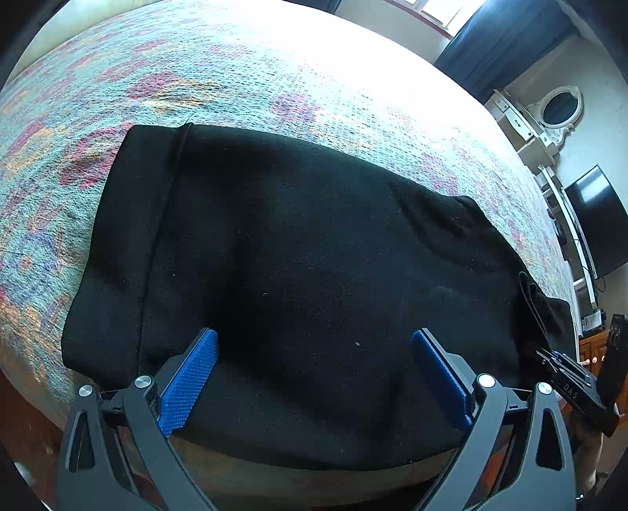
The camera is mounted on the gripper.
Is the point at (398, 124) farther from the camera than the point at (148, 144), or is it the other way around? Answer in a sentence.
For the point at (398, 124) versus the point at (148, 144), the deeper object is the point at (398, 124).
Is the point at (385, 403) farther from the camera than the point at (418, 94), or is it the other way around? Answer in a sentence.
For the point at (385, 403) versus the point at (418, 94), the deeper object is the point at (418, 94).
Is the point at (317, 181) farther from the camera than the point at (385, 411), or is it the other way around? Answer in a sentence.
For the point at (317, 181) versus the point at (385, 411), the deeper object is the point at (317, 181).
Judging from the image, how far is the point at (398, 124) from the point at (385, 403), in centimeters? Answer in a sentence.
The straight-line distance between the point at (398, 124) and the point at (385, 403) is 36.9 cm.
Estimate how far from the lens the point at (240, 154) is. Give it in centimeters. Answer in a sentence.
The depth of the point at (240, 154) is 14.4 cm.
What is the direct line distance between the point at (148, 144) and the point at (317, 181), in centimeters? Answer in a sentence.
The distance separating the point at (148, 144) and the point at (317, 181) is roughly 12.5 cm.
